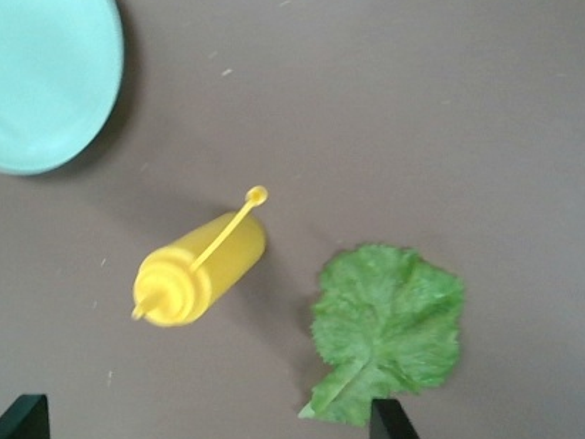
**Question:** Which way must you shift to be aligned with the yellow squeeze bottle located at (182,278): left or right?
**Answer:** left

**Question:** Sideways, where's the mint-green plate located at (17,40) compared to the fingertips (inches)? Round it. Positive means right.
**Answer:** -7

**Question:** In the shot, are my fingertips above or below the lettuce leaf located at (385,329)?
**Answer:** below

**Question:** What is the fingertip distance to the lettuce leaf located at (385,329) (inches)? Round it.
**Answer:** 11

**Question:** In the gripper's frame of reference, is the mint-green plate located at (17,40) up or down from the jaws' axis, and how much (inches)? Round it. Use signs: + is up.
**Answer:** 7

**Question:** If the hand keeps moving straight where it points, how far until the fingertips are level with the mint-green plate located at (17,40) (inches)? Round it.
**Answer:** 13

